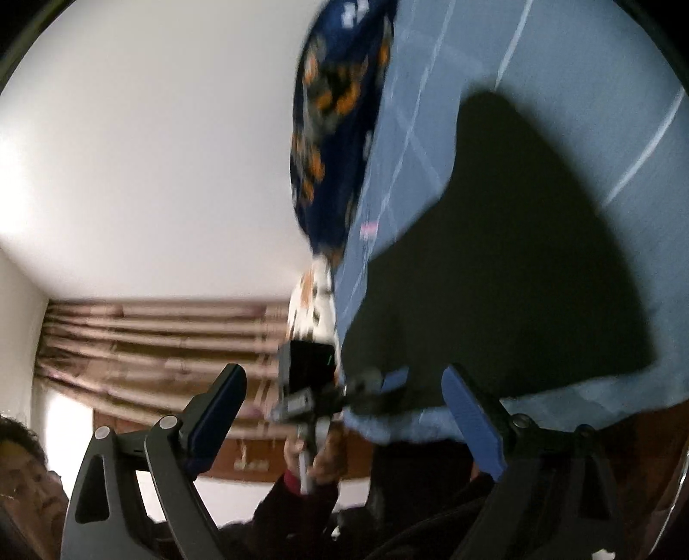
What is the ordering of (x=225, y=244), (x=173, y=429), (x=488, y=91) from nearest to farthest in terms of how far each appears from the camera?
(x=173, y=429)
(x=488, y=91)
(x=225, y=244)

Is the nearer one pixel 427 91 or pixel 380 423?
pixel 427 91

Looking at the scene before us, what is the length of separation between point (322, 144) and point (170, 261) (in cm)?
95.6

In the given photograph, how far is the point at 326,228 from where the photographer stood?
0.69 metres

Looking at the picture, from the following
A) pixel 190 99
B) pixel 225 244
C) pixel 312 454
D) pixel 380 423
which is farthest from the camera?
pixel 225 244

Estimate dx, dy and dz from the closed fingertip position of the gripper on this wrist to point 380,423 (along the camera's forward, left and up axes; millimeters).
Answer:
(258, -58, -172)

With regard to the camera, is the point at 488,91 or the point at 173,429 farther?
the point at 488,91

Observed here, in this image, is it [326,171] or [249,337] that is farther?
[249,337]

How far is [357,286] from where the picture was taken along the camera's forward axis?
605 mm

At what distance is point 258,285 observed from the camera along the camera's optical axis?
4.240ft

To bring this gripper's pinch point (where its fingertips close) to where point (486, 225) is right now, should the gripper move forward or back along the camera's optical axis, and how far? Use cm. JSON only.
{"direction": "forward", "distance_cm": 3.3}

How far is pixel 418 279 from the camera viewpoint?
0.27 metres

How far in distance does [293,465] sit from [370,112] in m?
0.59

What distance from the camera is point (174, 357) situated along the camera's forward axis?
1.17m

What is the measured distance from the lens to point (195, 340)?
4.023ft

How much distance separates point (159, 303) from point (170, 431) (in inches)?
63.92

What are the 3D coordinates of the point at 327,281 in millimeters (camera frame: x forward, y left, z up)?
(968, 57, 40)

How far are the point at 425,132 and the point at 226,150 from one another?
0.62 m

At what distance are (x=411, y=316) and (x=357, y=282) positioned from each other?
329 mm

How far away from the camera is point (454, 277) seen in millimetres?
202

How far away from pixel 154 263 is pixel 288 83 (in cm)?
101.8

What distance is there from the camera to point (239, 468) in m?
1.09

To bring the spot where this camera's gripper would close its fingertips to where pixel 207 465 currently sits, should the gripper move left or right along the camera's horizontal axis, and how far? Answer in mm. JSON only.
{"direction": "left", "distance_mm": 46}

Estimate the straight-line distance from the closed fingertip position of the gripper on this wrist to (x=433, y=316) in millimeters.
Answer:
136

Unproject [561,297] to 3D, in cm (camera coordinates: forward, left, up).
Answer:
(10.2, -11.2, -0.3)

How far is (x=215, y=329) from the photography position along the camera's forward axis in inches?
50.08

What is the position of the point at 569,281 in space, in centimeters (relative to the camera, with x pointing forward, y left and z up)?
(9.7, -11.3, 0.5)
